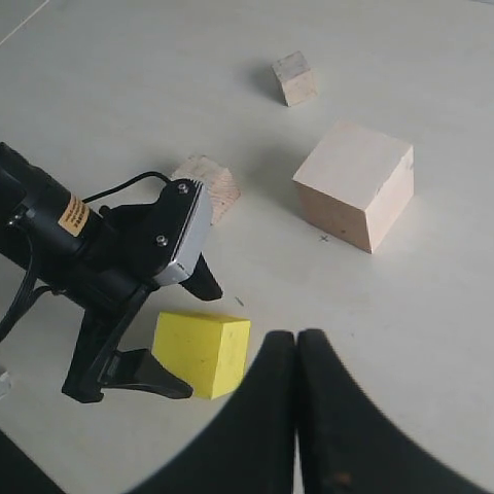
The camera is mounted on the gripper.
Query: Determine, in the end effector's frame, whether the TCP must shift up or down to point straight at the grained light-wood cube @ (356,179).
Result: down
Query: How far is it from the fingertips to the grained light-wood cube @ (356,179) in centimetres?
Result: about 34.1 centimeters
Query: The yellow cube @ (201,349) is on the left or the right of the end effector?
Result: left
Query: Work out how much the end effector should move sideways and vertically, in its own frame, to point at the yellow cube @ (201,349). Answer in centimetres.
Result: 7.1 centimeters left, 16.5 centimeters down
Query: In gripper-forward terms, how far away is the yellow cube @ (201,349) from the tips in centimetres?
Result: about 25.4 centimeters
